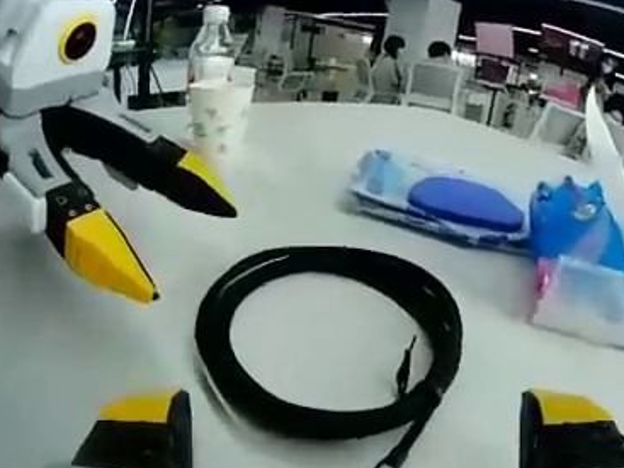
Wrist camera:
Of the blue tissue pack at [606, 268] and point [215, 77], the shallower in depth is the blue tissue pack at [606, 268].
Along the depth axis, point [102, 160] lies beyond point [437, 317] by 32 mm.
Comparing point [482, 5] with the paper cup at [220, 121], the object at greater depth is point [482, 5].
The scene depth at the blue flat packet at [441, 199] is 308 mm.
